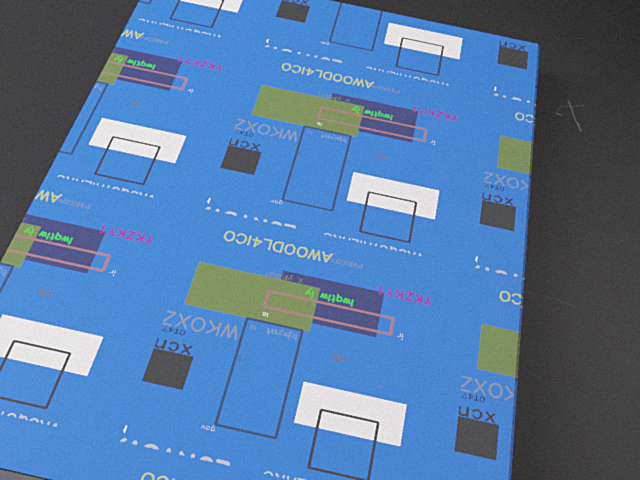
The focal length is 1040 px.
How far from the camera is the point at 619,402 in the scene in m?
0.33

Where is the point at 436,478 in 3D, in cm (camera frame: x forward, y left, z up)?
(29.2, -3.3, -6.7)

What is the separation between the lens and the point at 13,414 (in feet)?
0.95

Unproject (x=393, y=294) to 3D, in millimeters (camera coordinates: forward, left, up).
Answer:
(336, -24, -18)

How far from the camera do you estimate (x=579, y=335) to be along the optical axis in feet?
1.15

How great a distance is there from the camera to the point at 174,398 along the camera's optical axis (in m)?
0.30

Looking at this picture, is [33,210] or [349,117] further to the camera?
[349,117]

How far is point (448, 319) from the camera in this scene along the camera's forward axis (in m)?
0.33

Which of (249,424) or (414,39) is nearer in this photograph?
(249,424)

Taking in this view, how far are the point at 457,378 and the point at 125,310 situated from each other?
10.3 cm

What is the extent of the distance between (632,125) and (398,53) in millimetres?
101

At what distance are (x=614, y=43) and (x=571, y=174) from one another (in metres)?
0.09

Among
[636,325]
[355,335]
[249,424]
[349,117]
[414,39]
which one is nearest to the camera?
[249,424]

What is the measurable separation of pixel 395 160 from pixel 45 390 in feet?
0.50

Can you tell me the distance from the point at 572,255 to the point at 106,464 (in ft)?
0.60

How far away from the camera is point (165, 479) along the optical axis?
28.2 centimetres

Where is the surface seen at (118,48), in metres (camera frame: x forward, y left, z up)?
(0.402, 0.078, 0.074)

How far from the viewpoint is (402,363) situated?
1.042ft

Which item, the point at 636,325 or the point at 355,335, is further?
the point at 636,325

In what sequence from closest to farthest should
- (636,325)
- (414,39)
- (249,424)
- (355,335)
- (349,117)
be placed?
1. (249,424)
2. (355,335)
3. (636,325)
4. (349,117)
5. (414,39)

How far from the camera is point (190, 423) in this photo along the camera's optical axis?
295 millimetres

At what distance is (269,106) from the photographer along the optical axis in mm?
390

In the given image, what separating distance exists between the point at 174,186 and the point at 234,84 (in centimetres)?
5.9
